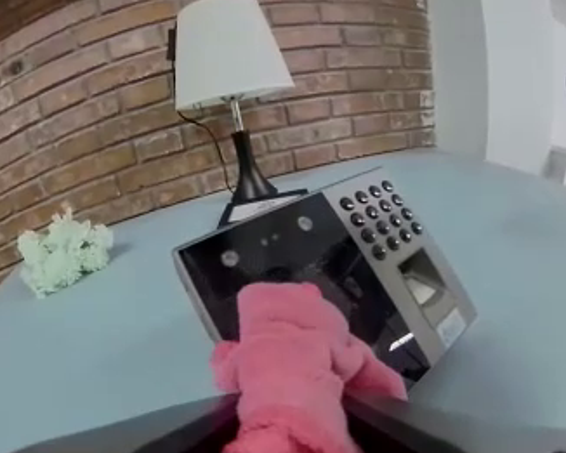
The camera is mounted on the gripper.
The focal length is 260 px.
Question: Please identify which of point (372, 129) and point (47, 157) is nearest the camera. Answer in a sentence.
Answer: Pretty sure it's point (47, 157).

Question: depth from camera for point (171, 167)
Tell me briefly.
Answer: About 578 mm from the camera.

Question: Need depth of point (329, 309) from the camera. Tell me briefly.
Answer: Roughly 116 mm.

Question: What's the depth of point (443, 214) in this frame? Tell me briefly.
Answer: Estimated at 343 mm.

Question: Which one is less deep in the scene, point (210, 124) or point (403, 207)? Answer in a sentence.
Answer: That would be point (403, 207).

